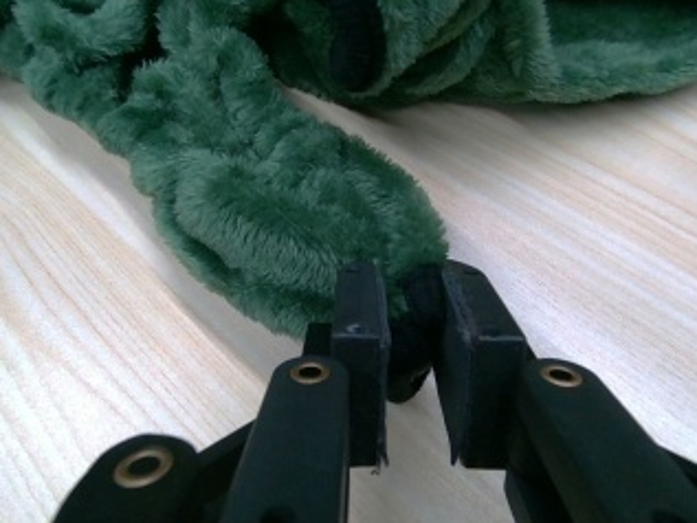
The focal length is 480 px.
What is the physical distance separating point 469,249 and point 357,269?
65 mm

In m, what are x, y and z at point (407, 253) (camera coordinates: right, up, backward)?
(0.012, 0.002, -0.095)

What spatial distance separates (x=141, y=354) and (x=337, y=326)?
0.087 m

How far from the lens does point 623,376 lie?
0.407ft

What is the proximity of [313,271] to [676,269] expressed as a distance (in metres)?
0.111

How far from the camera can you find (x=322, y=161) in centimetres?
10.9

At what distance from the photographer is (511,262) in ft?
0.463

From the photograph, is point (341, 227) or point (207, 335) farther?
point (207, 335)

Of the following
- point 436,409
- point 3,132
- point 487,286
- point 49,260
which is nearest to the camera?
point 487,286

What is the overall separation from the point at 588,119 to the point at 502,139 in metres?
0.032

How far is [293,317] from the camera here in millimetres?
98

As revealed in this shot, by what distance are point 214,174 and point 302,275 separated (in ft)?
0.098

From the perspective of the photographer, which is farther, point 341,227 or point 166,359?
point 166,359

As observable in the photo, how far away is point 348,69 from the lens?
5.40 inches

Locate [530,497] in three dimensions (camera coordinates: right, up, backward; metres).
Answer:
(0.025, -0.032, -0.064)

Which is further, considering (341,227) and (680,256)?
(680,256)

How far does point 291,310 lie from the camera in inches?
3.85

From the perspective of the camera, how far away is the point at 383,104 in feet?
0.565

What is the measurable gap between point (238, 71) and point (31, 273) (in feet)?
0.294

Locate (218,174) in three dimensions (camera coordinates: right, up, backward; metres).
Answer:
(-0.028, 0.019, -0.103)

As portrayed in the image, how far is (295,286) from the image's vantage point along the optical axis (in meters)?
0.097

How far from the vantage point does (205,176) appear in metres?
0.103

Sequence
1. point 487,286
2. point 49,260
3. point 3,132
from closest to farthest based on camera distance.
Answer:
point 487,286
point 49,260
point 3,132
